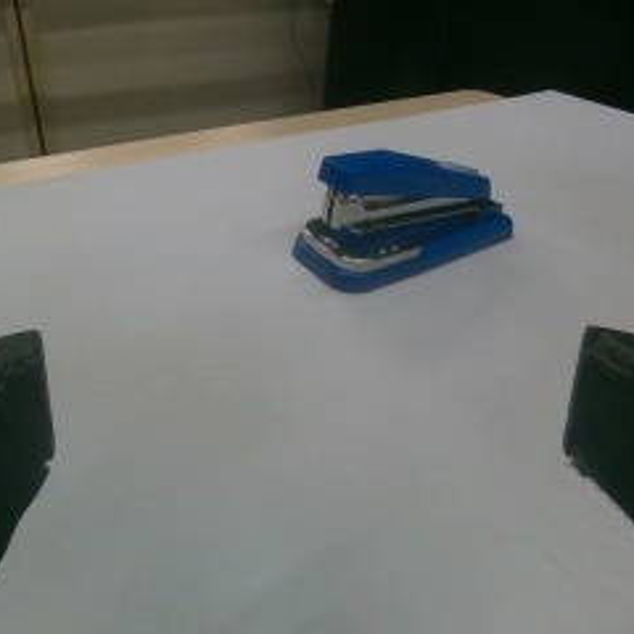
- the stapler at column 413, row 215 width across: 6.6 centimeters
- the stapler at column 413, row 215 z-depth: 31.2 centimeters
- length (the stapler at column 413, row 215): 11.5 centimeters
